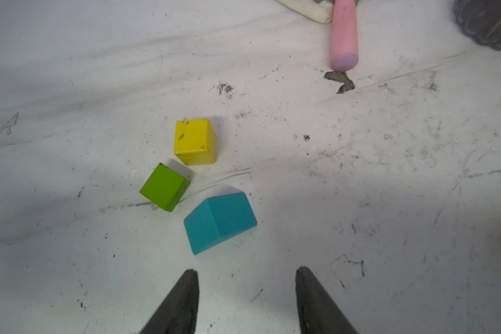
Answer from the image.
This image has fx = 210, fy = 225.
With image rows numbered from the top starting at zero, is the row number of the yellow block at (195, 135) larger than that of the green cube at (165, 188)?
no
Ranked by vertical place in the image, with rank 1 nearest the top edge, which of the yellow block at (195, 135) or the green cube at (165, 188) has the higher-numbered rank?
the green cube
